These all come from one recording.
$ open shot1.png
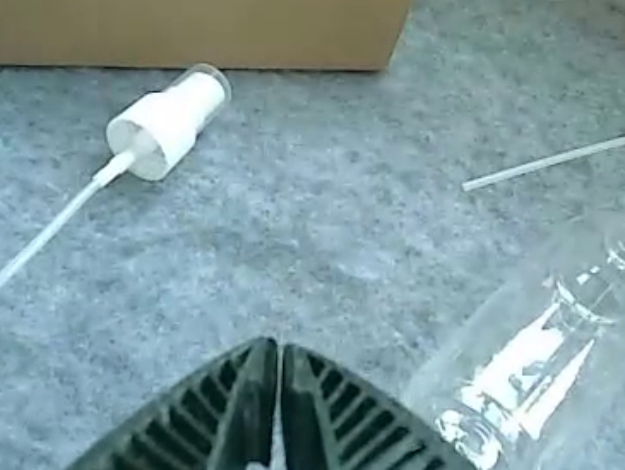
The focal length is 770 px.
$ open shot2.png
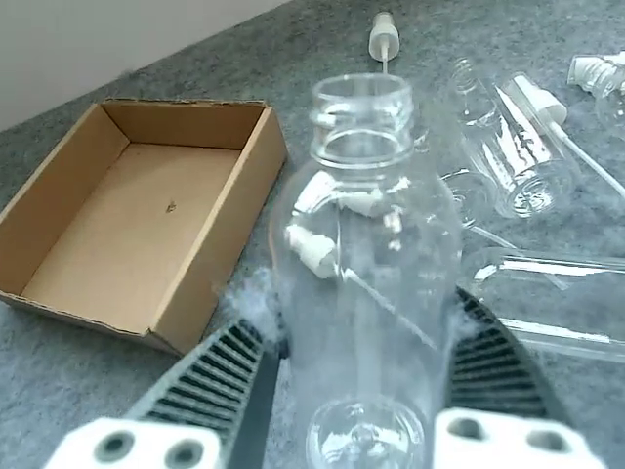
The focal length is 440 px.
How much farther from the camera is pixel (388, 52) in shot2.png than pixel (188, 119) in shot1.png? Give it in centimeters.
8.8 cm
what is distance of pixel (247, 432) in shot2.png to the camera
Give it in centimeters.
Around 9.1 cm
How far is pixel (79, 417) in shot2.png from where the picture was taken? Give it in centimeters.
Around 23.1 cm
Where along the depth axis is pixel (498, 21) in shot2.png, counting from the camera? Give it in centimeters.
Around 32.9 cm
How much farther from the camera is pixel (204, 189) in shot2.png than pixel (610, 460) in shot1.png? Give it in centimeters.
8.8 cm
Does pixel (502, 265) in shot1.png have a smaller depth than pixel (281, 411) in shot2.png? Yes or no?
No
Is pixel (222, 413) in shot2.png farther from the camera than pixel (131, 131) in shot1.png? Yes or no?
No
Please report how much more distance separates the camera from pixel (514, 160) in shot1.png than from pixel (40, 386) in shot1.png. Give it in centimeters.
Around 8.8 cm
